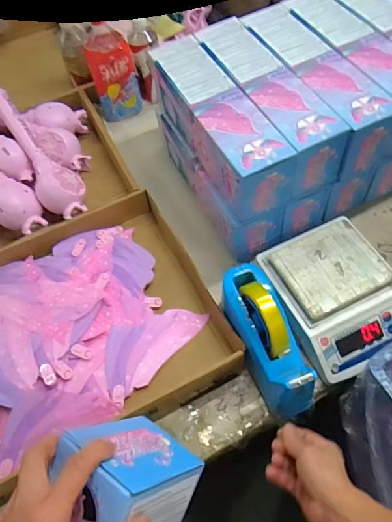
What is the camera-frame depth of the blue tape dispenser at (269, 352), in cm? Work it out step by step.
Edge pixels: (230, 269), (302, 413)
Actual span parallel to the image plane ≈ 22.9 cm
Span in the image = √((302 − 230)² + (413 − 269)²) = 161 px
Focal length ≈ 410 px
Depth = focal length × actual span / span in the image = 410 × 22.9 / 161 = 58.3 cm
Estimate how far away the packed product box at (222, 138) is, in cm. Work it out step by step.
Edge pixels: (167, 42), (283, 204)
Actual span parallel to the image plane ≈ 32.6 cm
Span in the image = √((283 − 167)² + (204 − 42)²) = 199 px
Depth = focal length × actual span / span in the image = 410 × 32.6 / 199 = 67.2 cm
